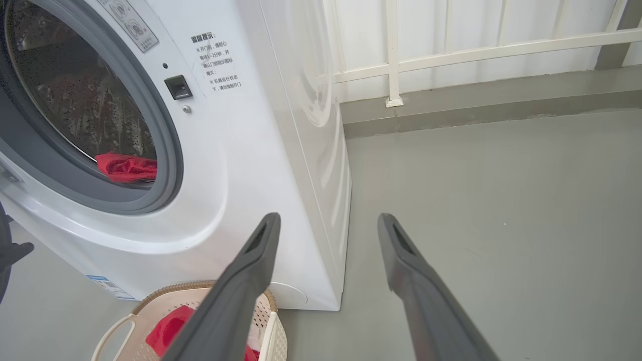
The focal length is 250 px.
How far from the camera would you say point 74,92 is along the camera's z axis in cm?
52.7

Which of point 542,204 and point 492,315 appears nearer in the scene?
point 492,315

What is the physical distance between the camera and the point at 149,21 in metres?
0.214

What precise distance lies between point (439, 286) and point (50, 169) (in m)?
0.582

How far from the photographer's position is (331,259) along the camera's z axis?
0.443m

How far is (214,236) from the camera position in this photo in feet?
1.248

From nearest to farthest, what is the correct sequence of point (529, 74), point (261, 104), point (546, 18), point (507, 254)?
point (261, 104), point (507, 254), point (546, 18), point (529, 74)

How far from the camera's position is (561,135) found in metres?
0.802

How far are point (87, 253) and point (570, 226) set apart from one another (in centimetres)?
106.0

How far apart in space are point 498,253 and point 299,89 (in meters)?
0.546

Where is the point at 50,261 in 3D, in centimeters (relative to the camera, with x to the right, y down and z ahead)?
(-102.7, 22.8, 89.8)

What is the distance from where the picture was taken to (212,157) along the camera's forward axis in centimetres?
30.1

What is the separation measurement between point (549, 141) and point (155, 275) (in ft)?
3.925

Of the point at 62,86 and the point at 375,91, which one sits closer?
the point at 62,86

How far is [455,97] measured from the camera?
104.5 cm

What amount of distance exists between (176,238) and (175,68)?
0.291 metres

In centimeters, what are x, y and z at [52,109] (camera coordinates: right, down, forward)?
(-49.8, -17.3, 43.6)

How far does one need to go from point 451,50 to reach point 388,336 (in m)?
1.128

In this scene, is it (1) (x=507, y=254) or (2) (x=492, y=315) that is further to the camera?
(1) (x=507, y=254)

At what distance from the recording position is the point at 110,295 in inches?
27.38

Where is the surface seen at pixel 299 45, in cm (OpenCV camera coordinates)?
(-2.7, -21.2, 32.9)

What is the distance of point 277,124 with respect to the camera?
24.8 centimetres

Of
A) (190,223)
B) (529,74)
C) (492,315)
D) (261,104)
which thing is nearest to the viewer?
(261,104)
